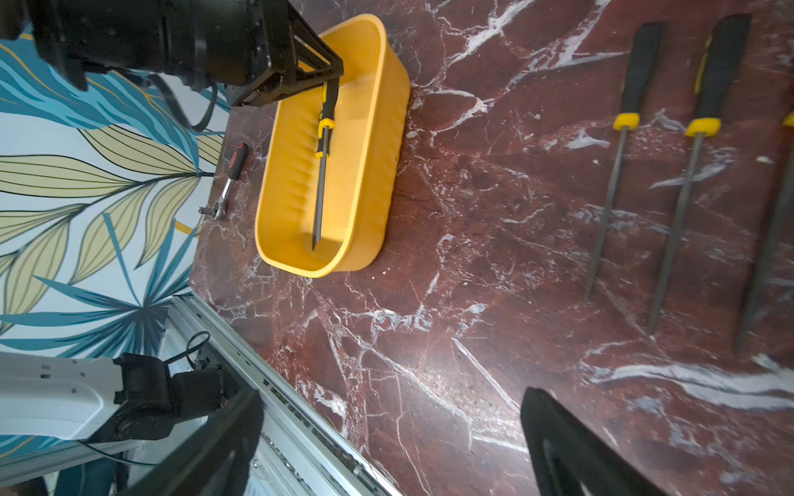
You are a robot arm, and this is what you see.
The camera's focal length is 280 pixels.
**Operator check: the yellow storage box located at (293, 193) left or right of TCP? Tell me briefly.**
Left!

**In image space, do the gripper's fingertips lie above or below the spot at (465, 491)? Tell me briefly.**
The gripper's fingertips appear above the spot at (465, 491) in the picture.

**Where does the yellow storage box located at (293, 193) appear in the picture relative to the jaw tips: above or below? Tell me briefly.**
In the picture, the yellow storage box located at (293, 193) is above the jaw tips.

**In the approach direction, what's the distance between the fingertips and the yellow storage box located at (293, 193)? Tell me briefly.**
Looks like 291 mm.

